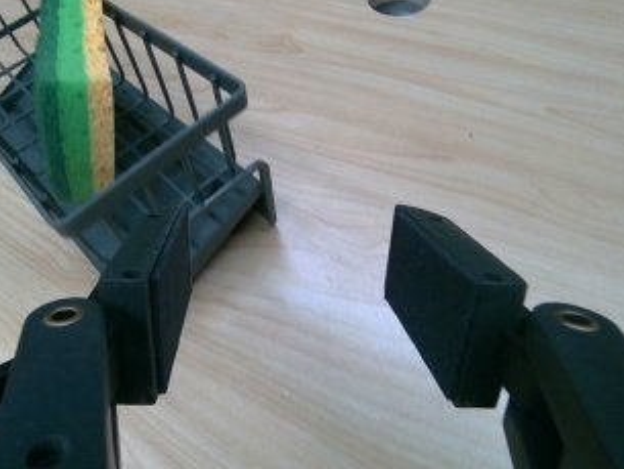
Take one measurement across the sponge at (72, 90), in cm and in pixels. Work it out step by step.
Physical span ≈ 3.2 cm
Endpoints: (35, 90), (111, 90)
Span in the image = 111 - 35 = 76 px
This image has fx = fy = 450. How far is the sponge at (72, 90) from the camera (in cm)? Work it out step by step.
Depth = focal length · physical span / span in the image = 450 · 3.2 / 76 = 18.9 cm
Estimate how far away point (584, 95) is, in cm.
28.0
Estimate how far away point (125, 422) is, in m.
0.213
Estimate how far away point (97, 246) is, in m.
0.218
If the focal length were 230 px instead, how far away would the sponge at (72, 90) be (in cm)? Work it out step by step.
Depth = focal length · physical span / span in the image = 230 · 3.2 / 76 = 9.7 cm
